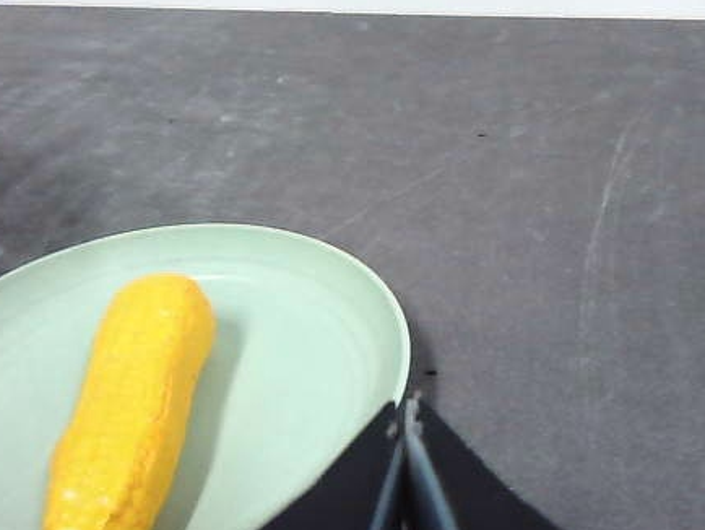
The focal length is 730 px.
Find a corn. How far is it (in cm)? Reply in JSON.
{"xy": [112, 465], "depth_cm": 22.7}
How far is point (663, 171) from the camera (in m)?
0.451
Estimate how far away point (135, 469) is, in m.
0.230
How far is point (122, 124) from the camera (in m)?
0.527
